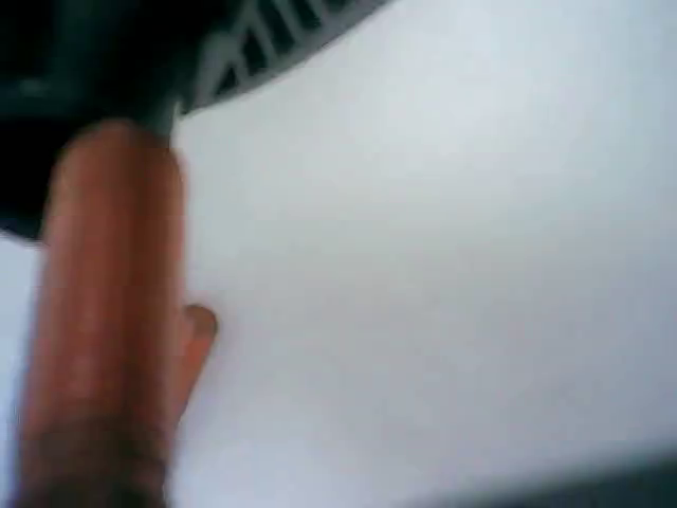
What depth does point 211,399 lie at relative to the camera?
209 millimetres

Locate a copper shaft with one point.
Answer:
(106,316)
